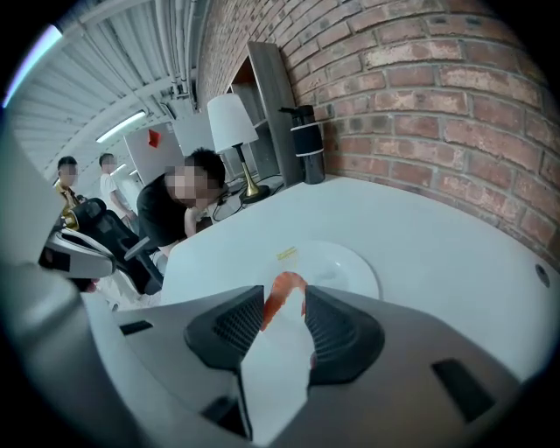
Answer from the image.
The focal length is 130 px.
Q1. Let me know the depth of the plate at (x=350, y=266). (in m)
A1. 0.156 m.

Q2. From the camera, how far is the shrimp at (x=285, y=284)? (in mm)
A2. 117 mm.

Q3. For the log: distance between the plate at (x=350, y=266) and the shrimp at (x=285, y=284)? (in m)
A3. 0.093 m.

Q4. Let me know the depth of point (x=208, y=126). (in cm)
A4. 112.7 cm.

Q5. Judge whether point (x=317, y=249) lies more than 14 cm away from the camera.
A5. Yes.

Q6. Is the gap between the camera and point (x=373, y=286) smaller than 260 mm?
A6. Yes.

